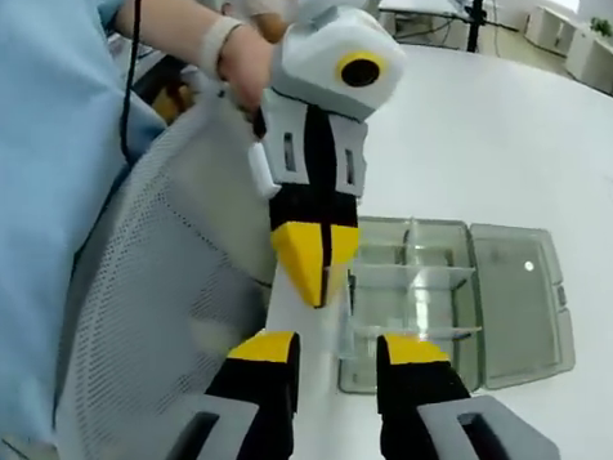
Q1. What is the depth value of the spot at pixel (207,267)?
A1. About 28.2cm

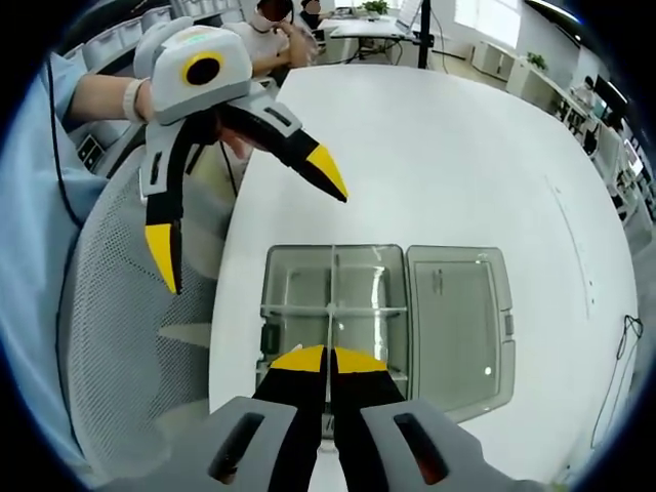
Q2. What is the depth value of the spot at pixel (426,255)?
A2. About 18.2cm

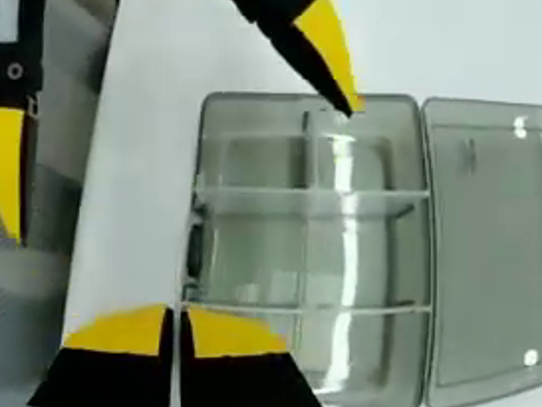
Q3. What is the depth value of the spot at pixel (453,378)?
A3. About 19.3cm

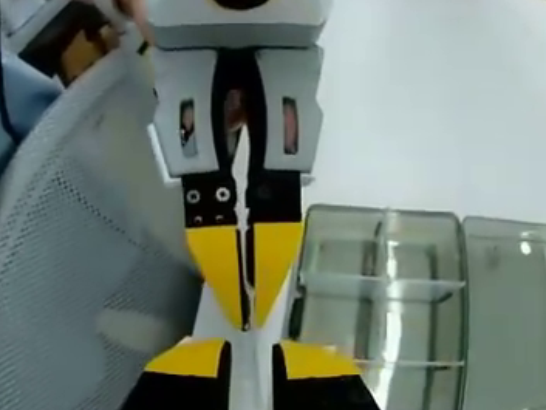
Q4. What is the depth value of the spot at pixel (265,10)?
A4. About 10.6cm

